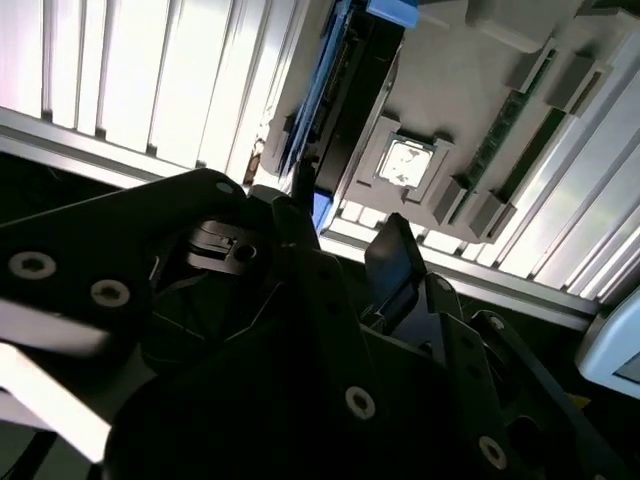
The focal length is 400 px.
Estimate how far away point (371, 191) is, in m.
0.321
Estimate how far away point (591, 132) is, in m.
0.308
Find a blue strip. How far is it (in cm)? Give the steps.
Position in the image: (410, 15)
Edge pixels: (372, 14), (418, 14)
Size in the image = 418 - 372 = 46 px
Actual size ~ 1.4 cm
Distance = focal length * actual size / size in the image = 400 * 1.4 / 46 = 12.2 cm
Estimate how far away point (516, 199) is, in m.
0.316
